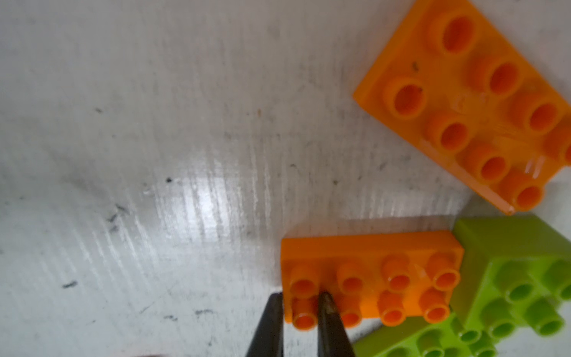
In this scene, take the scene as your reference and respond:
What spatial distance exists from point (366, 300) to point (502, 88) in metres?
0.075

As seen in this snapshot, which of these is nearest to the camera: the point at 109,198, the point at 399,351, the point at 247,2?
the point at 247,2

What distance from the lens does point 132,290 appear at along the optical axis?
4.41 inches

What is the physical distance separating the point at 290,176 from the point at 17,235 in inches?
3.96

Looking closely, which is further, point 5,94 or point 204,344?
point 204,344

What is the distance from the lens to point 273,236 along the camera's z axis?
4.07 inches

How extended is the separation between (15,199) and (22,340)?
0.227 ft

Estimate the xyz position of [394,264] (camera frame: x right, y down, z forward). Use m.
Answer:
(0.037, 0.027, 0.087)

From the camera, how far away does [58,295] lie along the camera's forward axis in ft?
0.364

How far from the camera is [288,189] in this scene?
9.5 centimetres

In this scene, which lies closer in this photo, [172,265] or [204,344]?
[172,265]

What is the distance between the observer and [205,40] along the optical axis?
2.87 inches

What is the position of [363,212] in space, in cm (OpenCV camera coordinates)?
(3.1, 1.2, 10.0)

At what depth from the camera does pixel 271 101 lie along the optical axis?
0.081 m

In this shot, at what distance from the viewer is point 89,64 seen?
0.246ft

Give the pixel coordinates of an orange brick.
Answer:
[372,277]

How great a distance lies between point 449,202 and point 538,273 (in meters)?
0.032

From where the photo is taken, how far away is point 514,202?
7.6 cm
